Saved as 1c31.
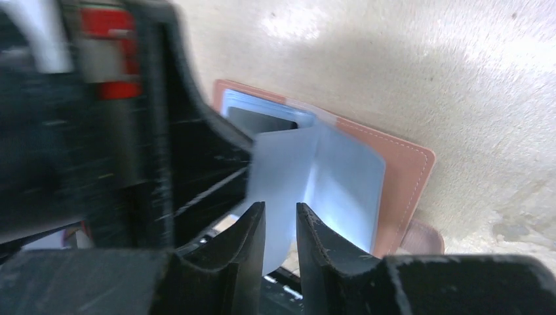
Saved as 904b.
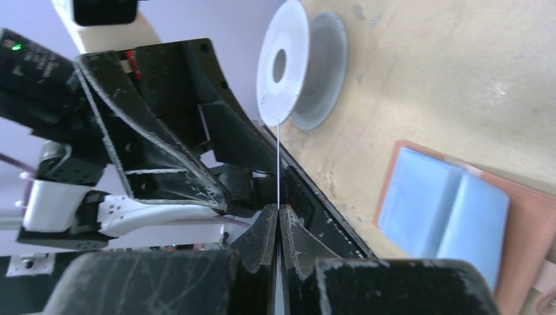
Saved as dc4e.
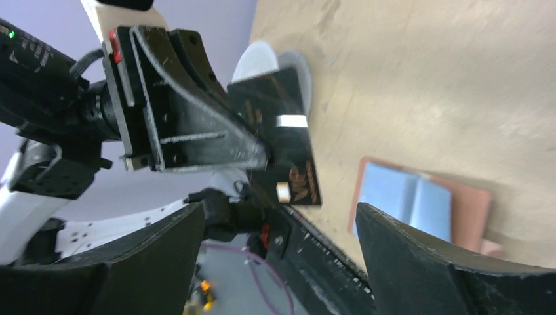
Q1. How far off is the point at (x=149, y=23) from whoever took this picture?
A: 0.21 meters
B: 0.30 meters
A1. A

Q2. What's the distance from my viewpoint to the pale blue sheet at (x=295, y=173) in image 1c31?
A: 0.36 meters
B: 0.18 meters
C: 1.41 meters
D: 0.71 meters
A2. B

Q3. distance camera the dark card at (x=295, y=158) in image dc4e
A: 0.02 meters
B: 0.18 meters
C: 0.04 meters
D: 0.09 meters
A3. B

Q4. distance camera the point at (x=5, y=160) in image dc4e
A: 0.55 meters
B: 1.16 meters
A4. A

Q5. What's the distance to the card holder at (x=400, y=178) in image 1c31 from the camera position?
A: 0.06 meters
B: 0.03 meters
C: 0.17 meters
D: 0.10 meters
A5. C

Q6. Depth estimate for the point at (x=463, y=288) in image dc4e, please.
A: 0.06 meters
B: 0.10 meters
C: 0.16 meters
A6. A

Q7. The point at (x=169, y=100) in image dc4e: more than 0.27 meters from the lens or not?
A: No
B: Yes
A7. A

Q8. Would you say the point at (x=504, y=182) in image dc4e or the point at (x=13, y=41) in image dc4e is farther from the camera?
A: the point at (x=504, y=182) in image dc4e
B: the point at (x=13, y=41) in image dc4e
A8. A

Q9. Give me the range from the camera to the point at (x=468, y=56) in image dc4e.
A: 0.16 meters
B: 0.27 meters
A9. B

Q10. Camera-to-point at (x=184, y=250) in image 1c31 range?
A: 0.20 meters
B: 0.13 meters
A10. B

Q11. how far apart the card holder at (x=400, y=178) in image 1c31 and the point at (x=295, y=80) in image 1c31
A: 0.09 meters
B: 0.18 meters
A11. A

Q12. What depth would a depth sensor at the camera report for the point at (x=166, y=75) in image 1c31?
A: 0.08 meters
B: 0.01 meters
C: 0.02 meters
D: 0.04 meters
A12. A

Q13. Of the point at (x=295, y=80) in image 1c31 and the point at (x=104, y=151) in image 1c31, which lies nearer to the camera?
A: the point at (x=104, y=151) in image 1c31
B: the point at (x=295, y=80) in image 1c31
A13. A

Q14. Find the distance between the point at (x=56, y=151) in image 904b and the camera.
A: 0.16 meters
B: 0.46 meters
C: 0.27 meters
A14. C

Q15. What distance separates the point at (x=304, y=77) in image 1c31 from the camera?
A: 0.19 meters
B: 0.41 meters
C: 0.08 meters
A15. A

